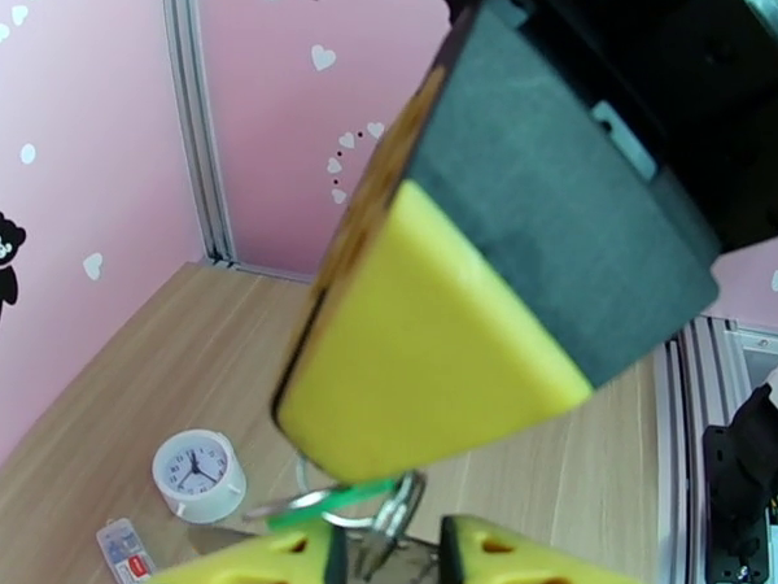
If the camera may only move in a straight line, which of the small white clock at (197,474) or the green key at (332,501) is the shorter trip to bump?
The green key

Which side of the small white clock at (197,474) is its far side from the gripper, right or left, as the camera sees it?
Left

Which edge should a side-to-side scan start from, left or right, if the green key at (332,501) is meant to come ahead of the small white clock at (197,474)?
Right

